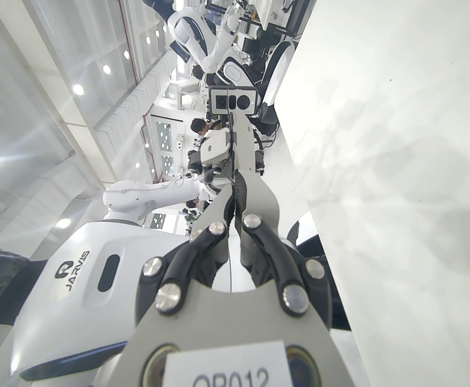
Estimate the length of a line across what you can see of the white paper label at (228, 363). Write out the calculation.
Physical size ≈ 3.2 cm
Edge pixels: (166, 363), (287, 363)
Size in pixels = 287 - 166 = 121 px
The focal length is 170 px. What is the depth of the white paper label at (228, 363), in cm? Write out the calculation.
Depth = focal length * physical size / size in pixels = 170 * 3.2 / 121 = 4.5 cm
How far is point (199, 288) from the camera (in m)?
0.061
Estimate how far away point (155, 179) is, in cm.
598.6
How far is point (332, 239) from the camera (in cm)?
23.9
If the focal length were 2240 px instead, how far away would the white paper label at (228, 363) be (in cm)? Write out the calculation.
Depth = focal length * physical size / size in pixels = 2240 * 3.2 / 121 = 59.2 cm
